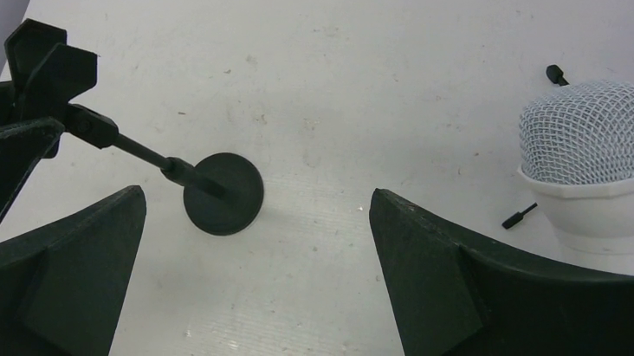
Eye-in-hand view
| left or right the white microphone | right |
